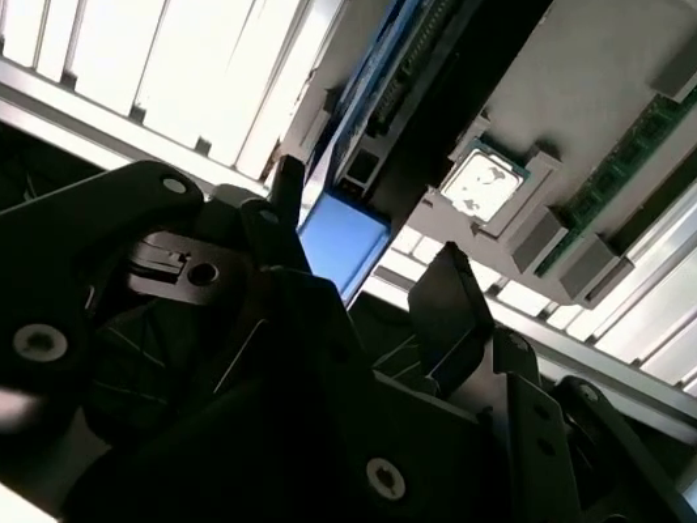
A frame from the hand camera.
I'd like the distance from the camera to the surface at [621, 253]. (in m) 0.290 m or so.
Tell me the distance from the camera to the surface at [681, 480]. (in m) Its depth is about 0.391 m.
Let me know the depth of the surface at [538, 221]. (in m) It's roughly 0.295 m from the lens.
Of the surface at [302, 332] and the surface at [577, 449], which is a longer way from the camera? The surface at [577, 449] is farther.
Give the depth of the surface at [382, 191] relative to the camera. (in m) 0.134 m from the camera.
How far away does the surface at [50, 207] sit from the point where this was shot (m)? I'd say 0.081 m.
Can you estimate how far the surface at [538, 221] is from the surface at [382, 191] (m)? Roughly 0.188 m in a straight line.
